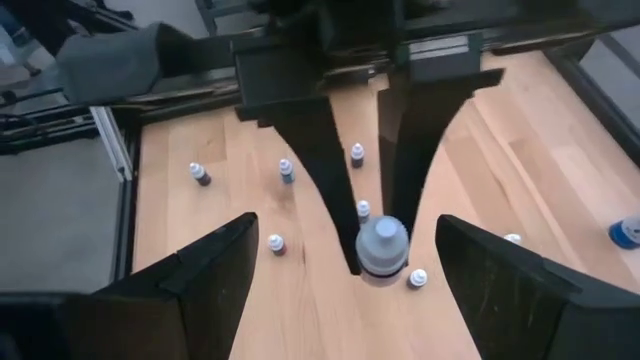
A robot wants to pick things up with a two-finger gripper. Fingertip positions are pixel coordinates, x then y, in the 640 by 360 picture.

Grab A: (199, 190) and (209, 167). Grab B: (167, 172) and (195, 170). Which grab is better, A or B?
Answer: A

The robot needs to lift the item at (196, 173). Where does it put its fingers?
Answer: [[191, 179], [215, 177]]

